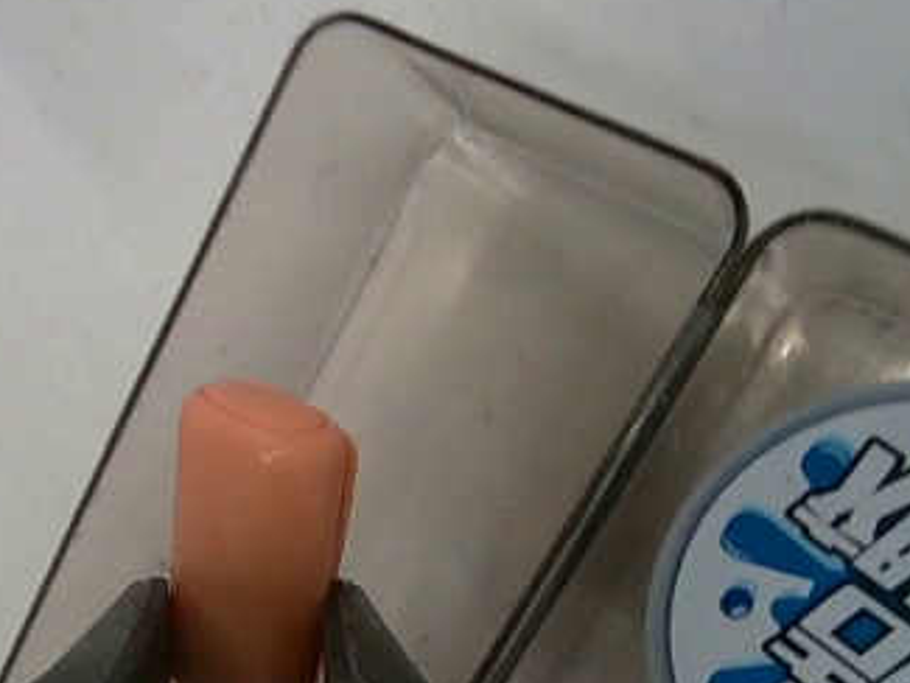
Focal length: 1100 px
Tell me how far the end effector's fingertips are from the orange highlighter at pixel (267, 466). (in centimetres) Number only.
3.1
